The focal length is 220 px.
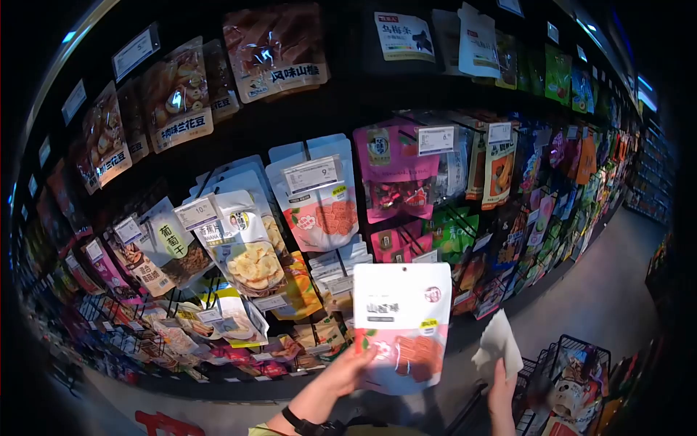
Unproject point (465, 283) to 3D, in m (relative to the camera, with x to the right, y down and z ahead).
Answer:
(0.591, 0.323, 1.017)

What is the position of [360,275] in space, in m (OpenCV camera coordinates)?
(0.015, 0.088, 0.361)

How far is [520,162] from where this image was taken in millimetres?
616

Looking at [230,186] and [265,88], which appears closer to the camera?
[265,88]

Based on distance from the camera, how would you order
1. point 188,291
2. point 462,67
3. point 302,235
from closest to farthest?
point 462,67 → point 302,235 → point 188,291

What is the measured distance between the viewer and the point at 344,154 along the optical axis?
430 millimetres

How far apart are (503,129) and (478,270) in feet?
2.931

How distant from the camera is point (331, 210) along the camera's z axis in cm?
46.3

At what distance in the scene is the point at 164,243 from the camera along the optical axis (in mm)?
344

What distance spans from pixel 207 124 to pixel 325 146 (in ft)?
0.755

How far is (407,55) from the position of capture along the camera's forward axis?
0.788ft

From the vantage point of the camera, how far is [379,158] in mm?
441

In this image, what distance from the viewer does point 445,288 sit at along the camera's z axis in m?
0.342

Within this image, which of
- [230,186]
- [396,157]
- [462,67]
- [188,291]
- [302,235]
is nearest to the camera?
[462,67]

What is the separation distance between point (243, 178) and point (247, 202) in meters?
0.072

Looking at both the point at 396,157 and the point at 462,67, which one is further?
the point at 396,157

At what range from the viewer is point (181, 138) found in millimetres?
241

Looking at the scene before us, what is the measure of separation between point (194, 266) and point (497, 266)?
986mm

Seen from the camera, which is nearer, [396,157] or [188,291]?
[396,157]

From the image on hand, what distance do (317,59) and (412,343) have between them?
0.472 m

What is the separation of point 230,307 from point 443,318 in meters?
0.530

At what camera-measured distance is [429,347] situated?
12.38 inches

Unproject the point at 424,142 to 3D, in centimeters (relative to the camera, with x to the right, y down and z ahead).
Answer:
(10.6, -11.3, 29.4)
